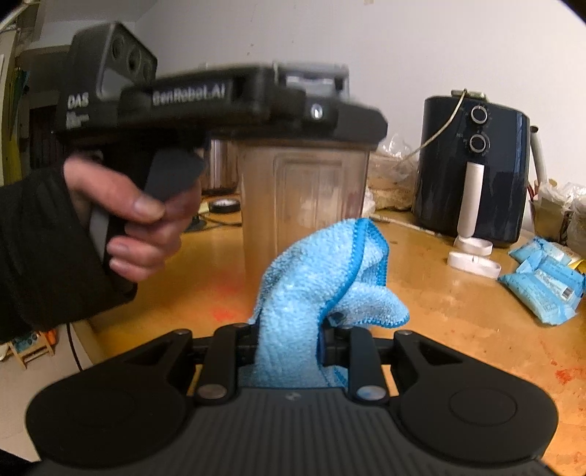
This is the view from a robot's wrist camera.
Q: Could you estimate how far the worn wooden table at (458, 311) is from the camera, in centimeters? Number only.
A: 25.3
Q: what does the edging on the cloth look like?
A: a darker blue stitched border
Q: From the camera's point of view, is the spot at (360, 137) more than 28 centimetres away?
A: no
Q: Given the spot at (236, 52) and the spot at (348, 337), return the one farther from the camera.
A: spot at (236, 52)
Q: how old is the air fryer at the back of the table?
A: i can't tell its age from a photo.
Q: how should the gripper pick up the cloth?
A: pinch a raised fold and lift gently
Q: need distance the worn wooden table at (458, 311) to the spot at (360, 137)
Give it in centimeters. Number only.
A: 23.4
